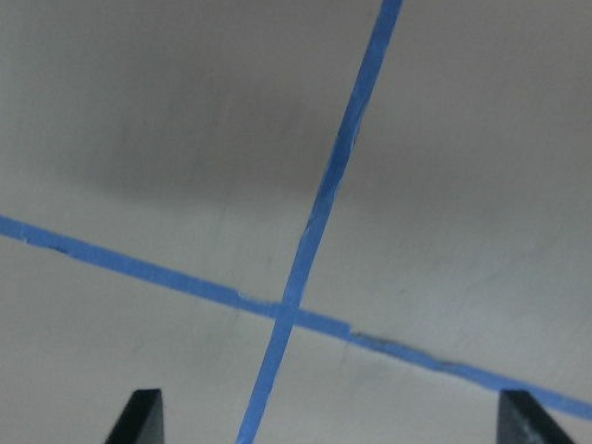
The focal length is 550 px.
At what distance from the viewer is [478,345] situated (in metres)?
0.317

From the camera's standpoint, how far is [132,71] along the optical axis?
0.275m

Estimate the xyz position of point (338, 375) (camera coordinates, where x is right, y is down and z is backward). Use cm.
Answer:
(2.4, 8.7, -31.5)

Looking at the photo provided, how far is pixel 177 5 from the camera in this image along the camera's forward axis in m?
0.270

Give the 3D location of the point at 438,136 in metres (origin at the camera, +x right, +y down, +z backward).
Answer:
(0.076, -0.045, -0.291)

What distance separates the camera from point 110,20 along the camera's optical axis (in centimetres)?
26.9

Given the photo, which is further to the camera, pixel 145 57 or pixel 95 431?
pixel 95 431

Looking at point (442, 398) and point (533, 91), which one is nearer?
point (533, 91)

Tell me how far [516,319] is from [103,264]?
232 millimetres

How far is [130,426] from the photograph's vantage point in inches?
4.93

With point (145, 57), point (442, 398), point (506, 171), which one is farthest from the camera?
point (442, 398)

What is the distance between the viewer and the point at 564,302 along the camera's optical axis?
315 millimetres

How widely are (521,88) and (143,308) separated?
0.234 metres

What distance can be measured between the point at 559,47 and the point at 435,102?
0.071m

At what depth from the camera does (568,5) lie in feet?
0.927

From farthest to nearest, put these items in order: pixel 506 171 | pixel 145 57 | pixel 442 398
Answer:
pixel 442 398 → pixel 506 171 → pixel 145 57

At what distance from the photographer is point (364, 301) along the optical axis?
307mm

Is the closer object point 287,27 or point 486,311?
point 287,27

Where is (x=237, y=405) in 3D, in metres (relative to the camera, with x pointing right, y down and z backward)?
(-0.033, 0.104, -0.314)

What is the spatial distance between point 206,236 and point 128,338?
0.236 feet

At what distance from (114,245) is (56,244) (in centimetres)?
3.0

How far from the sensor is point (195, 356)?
0.307m

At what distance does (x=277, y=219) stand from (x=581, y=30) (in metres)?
0.188
